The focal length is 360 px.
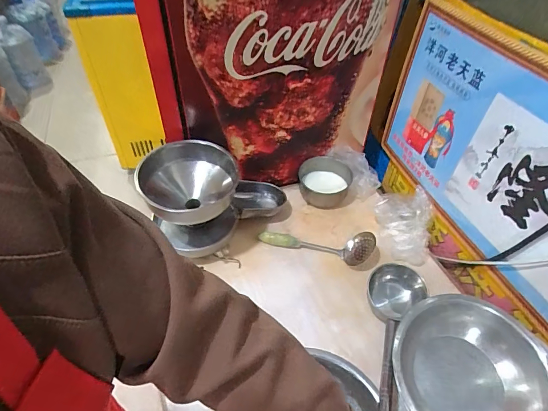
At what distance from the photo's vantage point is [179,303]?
0.286m

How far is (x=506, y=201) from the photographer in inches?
33.32

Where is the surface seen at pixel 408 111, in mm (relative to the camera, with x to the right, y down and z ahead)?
(407, -286, 1110)

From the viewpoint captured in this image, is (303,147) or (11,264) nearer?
(11,264)

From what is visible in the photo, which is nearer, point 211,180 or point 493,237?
point 493,237

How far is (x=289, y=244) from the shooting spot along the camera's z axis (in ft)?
3.536

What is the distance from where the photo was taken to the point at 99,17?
1.429 metres

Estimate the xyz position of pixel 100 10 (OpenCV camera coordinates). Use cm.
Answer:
(-68.2, -76.4, 143.1)

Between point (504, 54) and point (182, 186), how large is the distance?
0.830m

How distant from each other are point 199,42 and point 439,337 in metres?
0.888

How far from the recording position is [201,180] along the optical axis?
104.1 cm

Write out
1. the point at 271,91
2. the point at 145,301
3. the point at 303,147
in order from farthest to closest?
1. the point at 303,147
2. the point at 271,91
3. the point at 145,301

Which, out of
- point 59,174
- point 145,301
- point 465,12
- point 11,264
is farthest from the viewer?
point 465,12

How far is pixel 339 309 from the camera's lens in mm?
938

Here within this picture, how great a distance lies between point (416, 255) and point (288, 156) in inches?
20.14

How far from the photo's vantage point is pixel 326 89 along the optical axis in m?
1.054

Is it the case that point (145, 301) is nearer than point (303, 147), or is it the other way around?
point (145, 301)

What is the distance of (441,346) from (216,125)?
0.812 metres

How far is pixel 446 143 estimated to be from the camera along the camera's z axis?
0.990 m

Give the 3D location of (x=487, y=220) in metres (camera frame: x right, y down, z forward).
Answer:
(0.529, 0.037, 0.903)

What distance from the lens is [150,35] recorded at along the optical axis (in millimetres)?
889

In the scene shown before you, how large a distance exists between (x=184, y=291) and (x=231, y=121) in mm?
828

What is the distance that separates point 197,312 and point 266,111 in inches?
33.06
